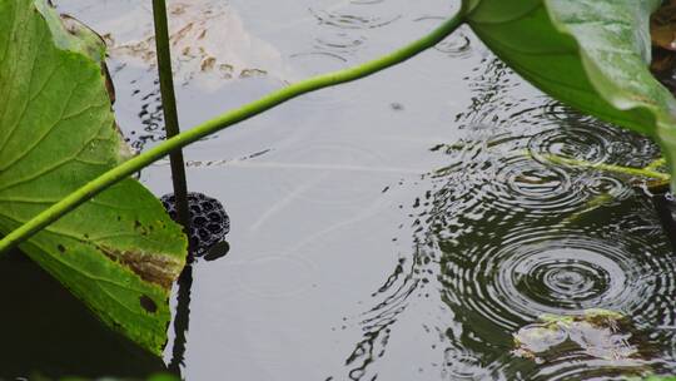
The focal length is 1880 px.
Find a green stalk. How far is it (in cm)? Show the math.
Location: (606, 167)
Edge pixels: (541, 156), (670, 177)
Apparent span = √((670 - 541)² + (177 - 156)²) = 131 px
Actual span ≈ 18.0 cm
Depth = focal length · actual span / apparent span = 1880 · 18.0 / 131 = 258.3 cm
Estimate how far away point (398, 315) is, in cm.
237.0
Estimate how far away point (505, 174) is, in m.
2.602
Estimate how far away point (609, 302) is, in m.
2.365
